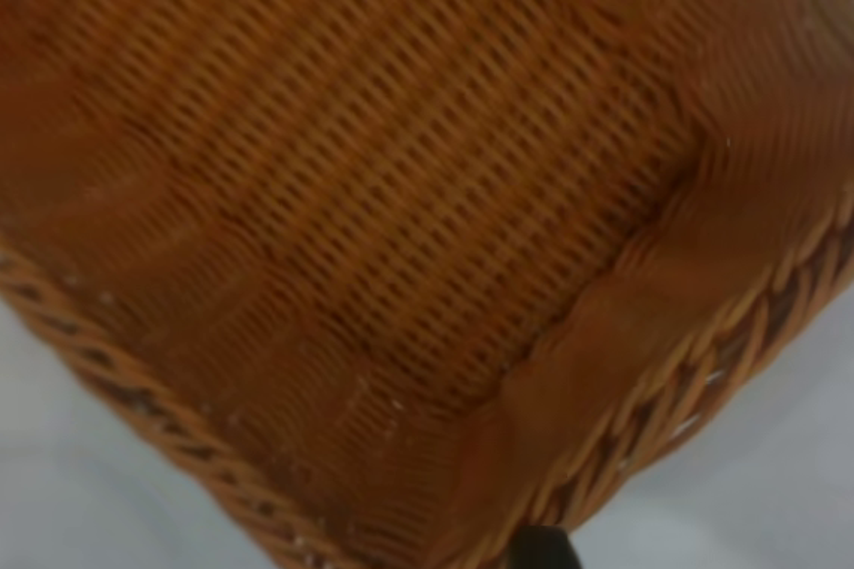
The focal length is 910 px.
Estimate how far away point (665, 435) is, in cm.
20.1
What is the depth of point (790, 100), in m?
0.23
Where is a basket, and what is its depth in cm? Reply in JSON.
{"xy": [414, 268], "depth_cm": 29.4}
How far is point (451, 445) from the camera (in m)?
0.28
